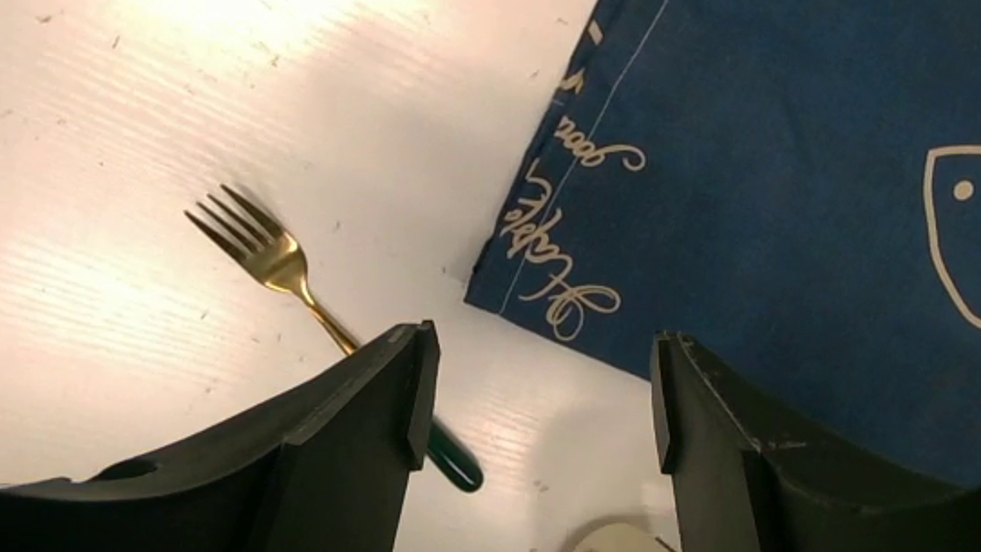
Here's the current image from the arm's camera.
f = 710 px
[request] The blue placemat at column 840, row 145 is to the right of the end effector, true? Return a boolean.
[reply] true
[request] From the wrist camera view, how far is the green-handled fork from the fingertips? Reply in plain English.
[reply] The fingertips are 20.3 cm from the green-handled fork.
[request] How far ahead, along the approach direction, is the blue placemat from the gripper fingers? Reply in plain English.
[reply] I'd say 20.4 cm.
